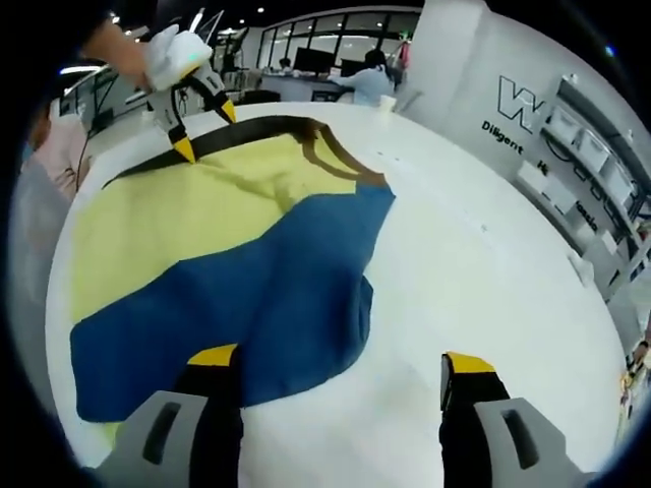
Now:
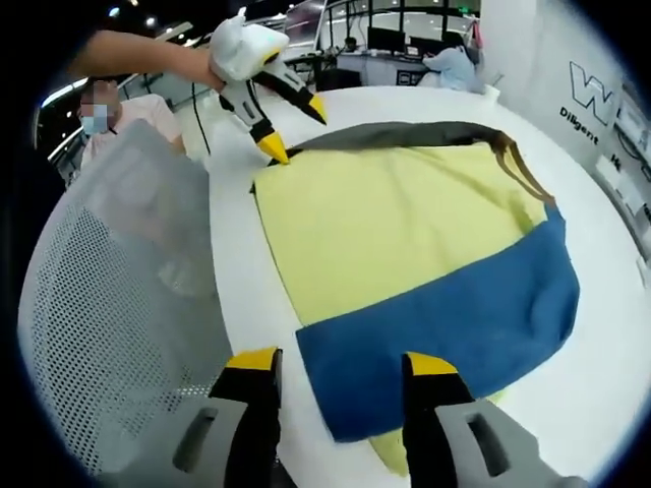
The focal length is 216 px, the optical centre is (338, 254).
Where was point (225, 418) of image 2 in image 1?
on the gripper
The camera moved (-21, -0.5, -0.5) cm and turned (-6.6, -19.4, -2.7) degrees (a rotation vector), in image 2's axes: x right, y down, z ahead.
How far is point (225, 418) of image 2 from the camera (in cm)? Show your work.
In image 1: it moves with the camera, so can't triangulate
Depth ≈ 4.8 cm
